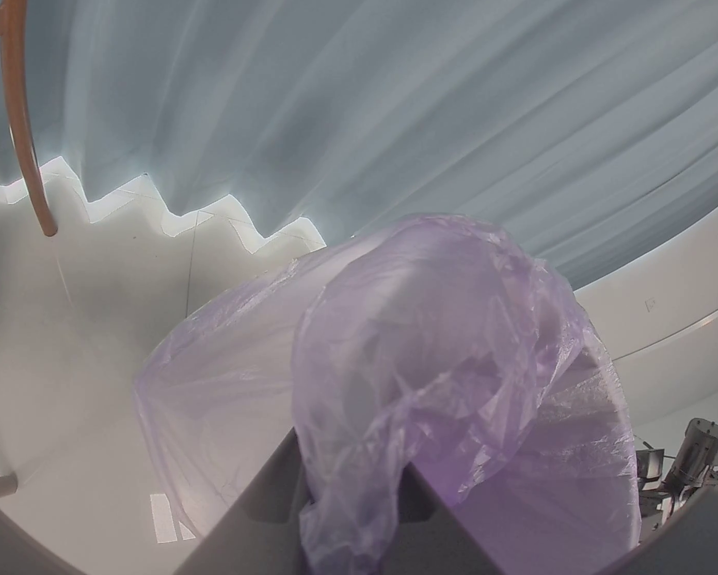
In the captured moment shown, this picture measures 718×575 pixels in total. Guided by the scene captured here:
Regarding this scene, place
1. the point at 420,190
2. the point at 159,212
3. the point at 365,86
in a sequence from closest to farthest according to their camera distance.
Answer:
the point at 365,86 < the point at 159,212 < the point at 420,190

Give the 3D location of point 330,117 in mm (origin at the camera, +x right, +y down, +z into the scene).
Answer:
(-49, -321, 446)

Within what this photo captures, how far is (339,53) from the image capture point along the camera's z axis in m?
0.327

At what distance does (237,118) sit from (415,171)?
0.407 metres

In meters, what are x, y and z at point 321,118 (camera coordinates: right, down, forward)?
(-0.065, -0.318, 0.446)

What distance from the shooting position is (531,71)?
0.376m

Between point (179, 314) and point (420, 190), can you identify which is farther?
point (420, 190)

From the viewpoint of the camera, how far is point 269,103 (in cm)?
35.4

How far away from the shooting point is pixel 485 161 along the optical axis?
23.84 inches

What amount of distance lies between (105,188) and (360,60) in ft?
1.712

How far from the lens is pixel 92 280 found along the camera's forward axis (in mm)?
353

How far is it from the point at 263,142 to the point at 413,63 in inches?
11.65

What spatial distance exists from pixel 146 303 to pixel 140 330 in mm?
55

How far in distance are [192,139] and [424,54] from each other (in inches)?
15.78

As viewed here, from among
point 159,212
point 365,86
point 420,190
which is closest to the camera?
point 365,86

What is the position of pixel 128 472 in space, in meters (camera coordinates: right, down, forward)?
(-0.359, 0.303, 0.278)

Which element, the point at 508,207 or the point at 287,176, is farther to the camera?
the point at 508,207

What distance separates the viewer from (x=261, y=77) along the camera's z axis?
0.308 m

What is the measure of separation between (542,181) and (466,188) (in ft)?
0.733

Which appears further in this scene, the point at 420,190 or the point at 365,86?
the point at 420,190

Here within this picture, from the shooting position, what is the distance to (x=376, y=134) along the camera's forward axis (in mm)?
442

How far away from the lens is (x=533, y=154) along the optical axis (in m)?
0.557

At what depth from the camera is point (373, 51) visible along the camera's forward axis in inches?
13.91
